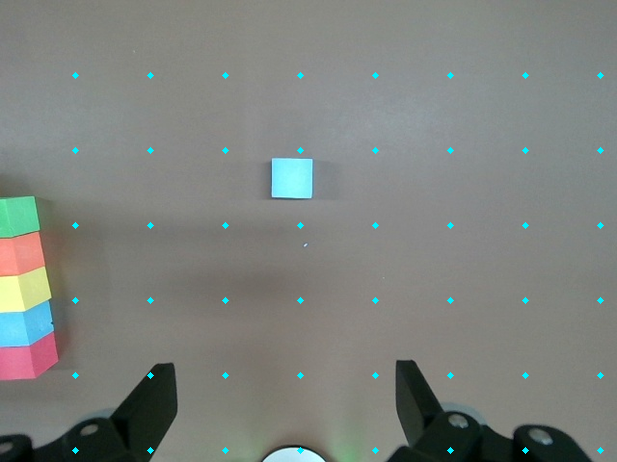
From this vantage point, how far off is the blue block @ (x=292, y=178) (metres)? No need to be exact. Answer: 0.56
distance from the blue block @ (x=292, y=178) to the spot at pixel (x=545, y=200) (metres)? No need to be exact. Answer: 0.42
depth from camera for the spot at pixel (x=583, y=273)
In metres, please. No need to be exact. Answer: 0.63
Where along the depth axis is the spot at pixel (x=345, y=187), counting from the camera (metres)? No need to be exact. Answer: 0.62
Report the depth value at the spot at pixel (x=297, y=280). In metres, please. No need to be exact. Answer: 0.65
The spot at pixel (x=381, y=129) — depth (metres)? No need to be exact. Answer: 0.60
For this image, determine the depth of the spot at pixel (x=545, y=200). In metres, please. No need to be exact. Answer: 0.61
